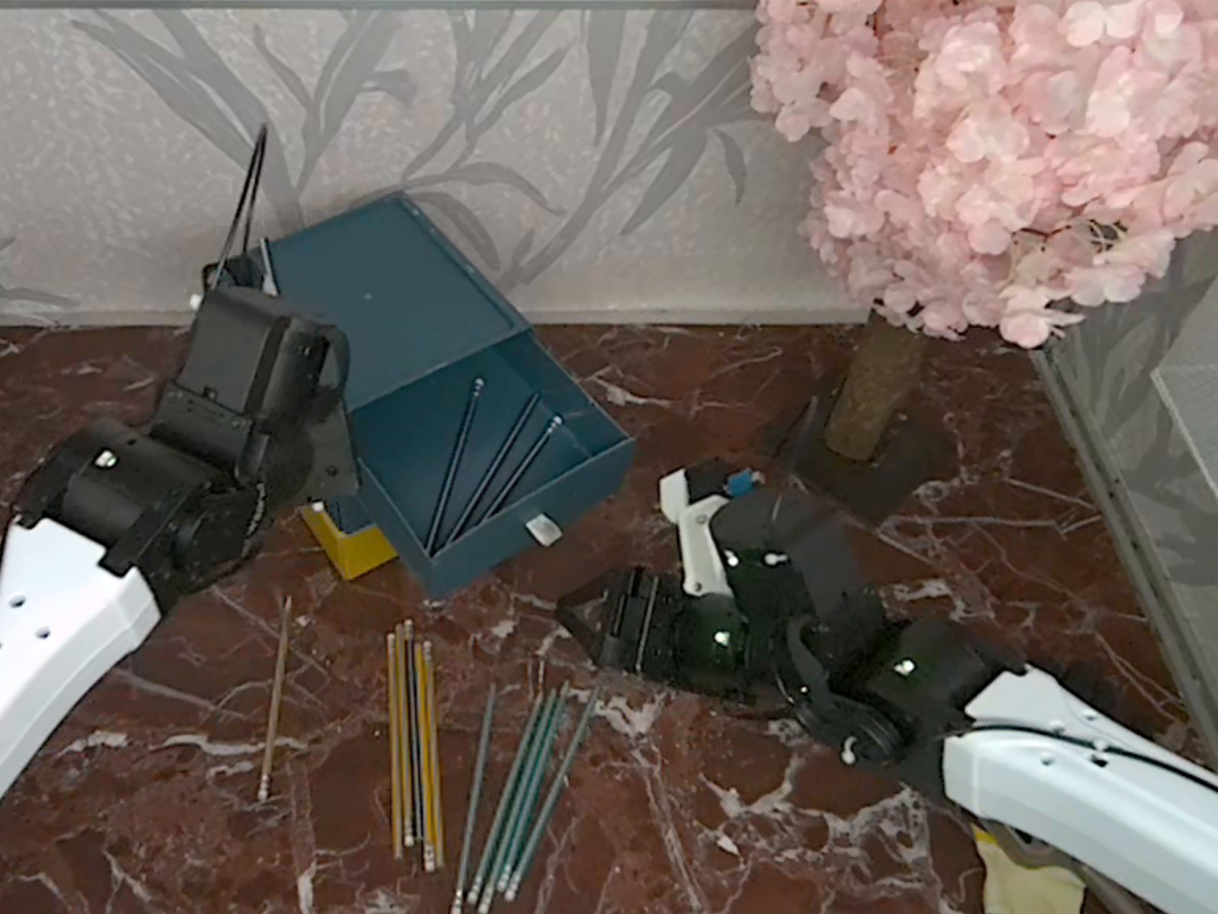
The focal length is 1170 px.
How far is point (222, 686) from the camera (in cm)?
96.6
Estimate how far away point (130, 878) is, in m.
0.867
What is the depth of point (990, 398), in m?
1.173
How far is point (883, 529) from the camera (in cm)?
107.0
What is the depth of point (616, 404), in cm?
116.7
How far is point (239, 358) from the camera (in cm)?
54.6
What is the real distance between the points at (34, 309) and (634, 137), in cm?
66.0
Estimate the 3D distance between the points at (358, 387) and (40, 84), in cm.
44.8
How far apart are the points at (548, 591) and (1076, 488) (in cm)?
52.0
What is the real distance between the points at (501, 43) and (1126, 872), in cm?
78.4
